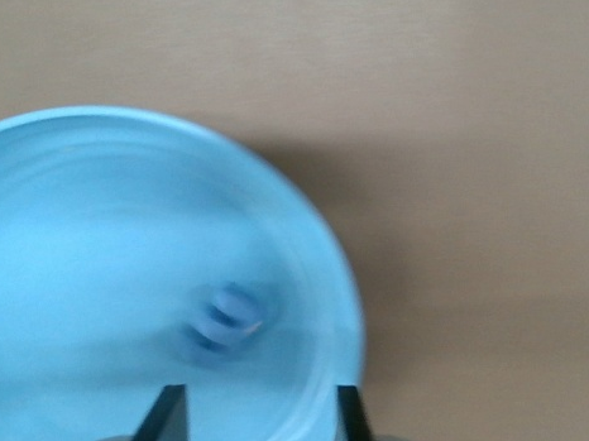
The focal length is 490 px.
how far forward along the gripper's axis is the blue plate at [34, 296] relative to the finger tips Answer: roughly 43 millimetres
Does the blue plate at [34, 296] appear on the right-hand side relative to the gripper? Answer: no
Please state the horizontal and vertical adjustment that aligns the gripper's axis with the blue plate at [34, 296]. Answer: left 97 millimetres / up 29 millimetres
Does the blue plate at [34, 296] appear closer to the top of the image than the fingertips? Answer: yes
